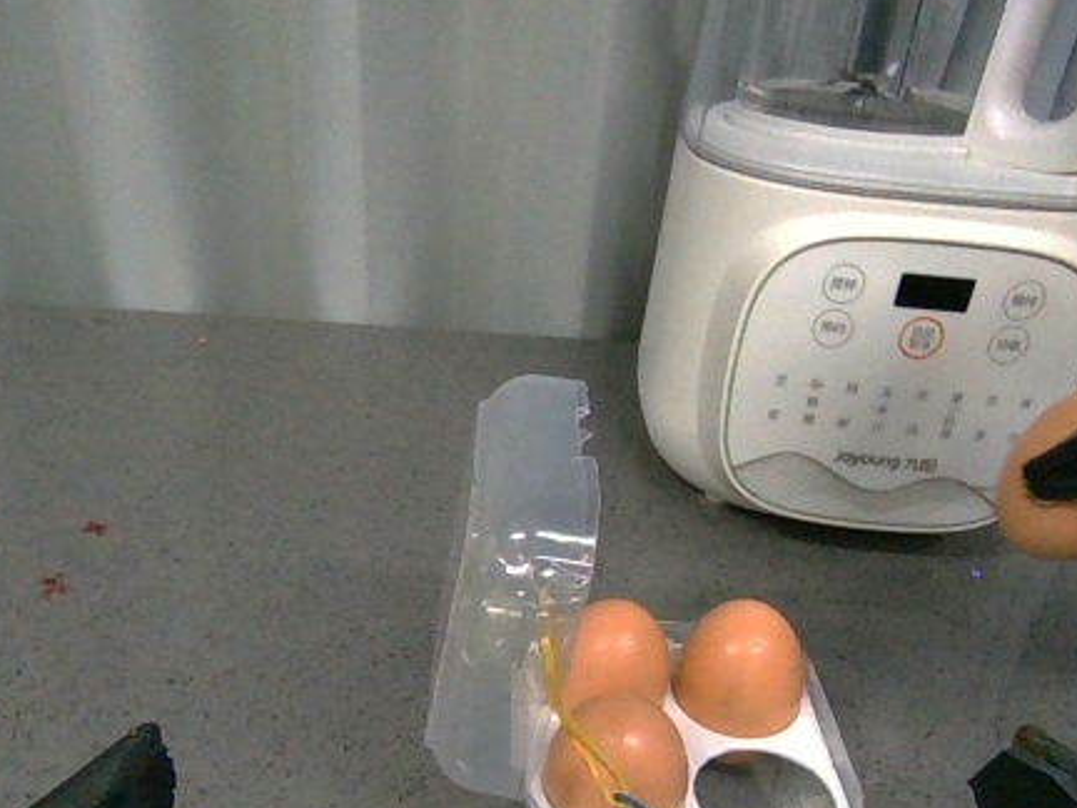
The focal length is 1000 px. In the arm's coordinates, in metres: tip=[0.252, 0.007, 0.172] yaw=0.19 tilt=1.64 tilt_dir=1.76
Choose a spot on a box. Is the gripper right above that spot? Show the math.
Box: at (699, 746)
Where the gripper would land: below the image
Gap right in the image ~ 0.061 m
Gap up in the image ~ 0.167 m
Image right, in the arm's axes = (cos(yaw), sin(yaw)) = (cos(0.19), sin(0.19)) = (0.982, 0.189)
Image up, in the arm's axes = (-sin(yaw), cos(yaw)) = (-0.189, 0.982)
Move = gap right * image right + gap up * image up = 0.061 * (0.982, 0.189) + 0.167 * (-0.189, 0.982) = (0.028, 0.176) m
Goal = tip + move = (0.252, 0.007) + (0.028, 0.176) = (0.280, 0.183) m
Length of the move = sqrt(0.028**2 + 0.176**2) = 0.178 m
Lined up (within 0.02 m)? 0.178 >= 0.02, so no
